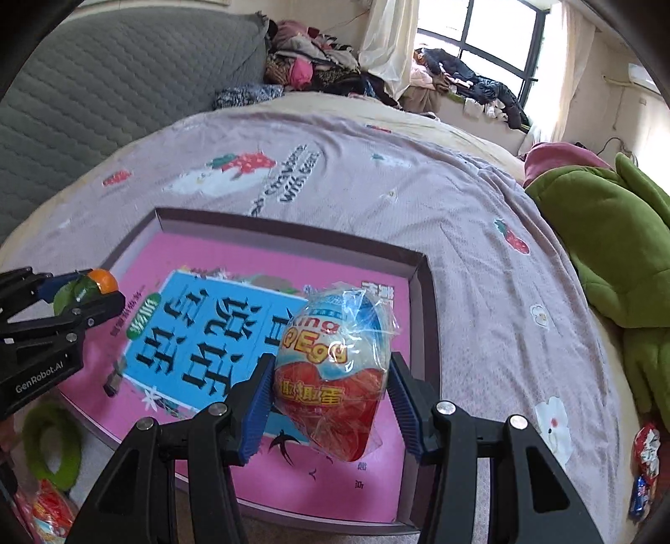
Quick one: depth of the egg near 335,373? Use a full sentence. Answer: The image puts the egg near 335,373 at a depth of 8.9cm.
Depth order question: does pixel 115,290 come after pixel 326,283 going away from the camera? Answer: no
Report the depth value at pixel 270,145. Use a full sentence. Answer: The distance between the lens and pixel 270,145 is 42.3cm.
Checking: how far is pixel 163,187 from the egg near 335,373? Use a full sentence. Answer: The vector from pixel 163,187 to the egg near 335,373 has a length of 38.6cm.
Pixel 545,303 farther than pixel 149,280 by? Use a full sentence. Answer: Taking pixel 149,280 as the reference, pixel 545,303 is farther away by 4.3cm.
